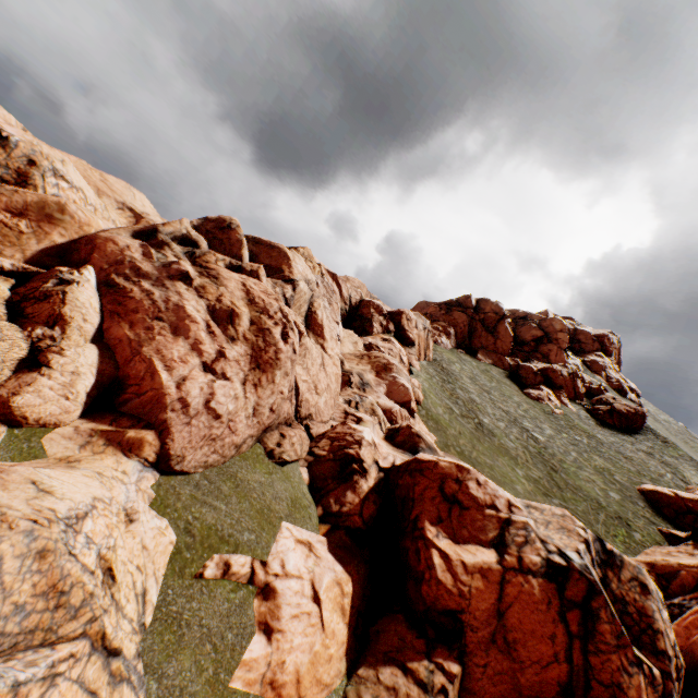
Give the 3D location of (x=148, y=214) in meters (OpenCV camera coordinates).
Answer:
(-43.55, -29.31, 75.94)

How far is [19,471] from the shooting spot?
224 inches

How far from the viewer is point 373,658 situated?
8.83 metres

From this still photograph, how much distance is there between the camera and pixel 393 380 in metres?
26.9

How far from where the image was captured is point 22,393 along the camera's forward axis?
25.6 feet

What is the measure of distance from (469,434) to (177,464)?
94.3ft

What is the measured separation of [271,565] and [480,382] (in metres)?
43.8

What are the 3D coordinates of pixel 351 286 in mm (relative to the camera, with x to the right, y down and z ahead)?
(335, -7715, 42938)

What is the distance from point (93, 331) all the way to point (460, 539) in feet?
42.2

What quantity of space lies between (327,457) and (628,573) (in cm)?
1120

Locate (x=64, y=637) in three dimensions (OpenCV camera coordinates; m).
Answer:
(-3.77, 3.82, 4.62)

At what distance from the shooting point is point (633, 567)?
12.2 meters

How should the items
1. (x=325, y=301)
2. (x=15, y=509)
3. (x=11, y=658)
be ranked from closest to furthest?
(x=11, y=658) → (x=15, y=509) → (x=325, y=301)

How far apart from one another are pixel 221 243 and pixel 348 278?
28.8 meters

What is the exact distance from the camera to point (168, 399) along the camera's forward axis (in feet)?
31.1

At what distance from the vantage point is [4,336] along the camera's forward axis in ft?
28.2

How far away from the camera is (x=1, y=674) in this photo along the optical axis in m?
3.89

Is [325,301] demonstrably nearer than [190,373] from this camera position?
No

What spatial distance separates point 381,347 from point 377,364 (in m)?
6.47

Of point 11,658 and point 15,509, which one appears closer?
point 11,658

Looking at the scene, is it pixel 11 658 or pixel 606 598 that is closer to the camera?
pixel 11 658

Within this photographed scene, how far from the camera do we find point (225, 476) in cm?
1012

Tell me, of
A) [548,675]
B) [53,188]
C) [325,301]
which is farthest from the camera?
[53,188]
